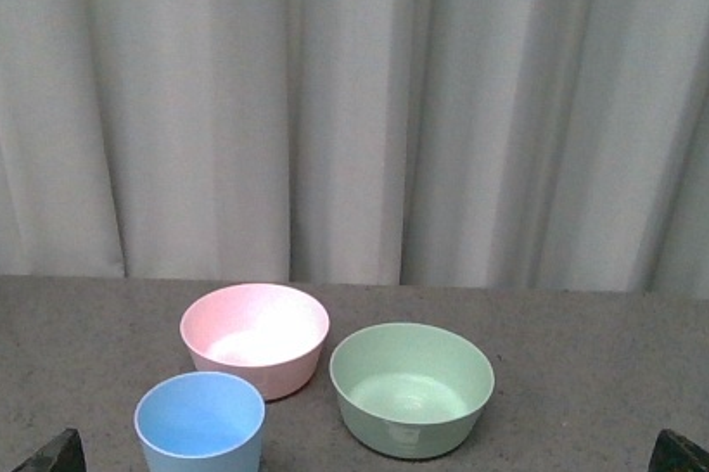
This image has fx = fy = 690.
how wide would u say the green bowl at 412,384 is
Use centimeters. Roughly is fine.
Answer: 11
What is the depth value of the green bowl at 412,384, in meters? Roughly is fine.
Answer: 0.55
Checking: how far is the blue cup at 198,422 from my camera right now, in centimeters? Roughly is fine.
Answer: 45
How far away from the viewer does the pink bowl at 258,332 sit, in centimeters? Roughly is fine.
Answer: 61
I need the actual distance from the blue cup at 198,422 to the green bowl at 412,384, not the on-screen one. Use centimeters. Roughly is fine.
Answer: 19
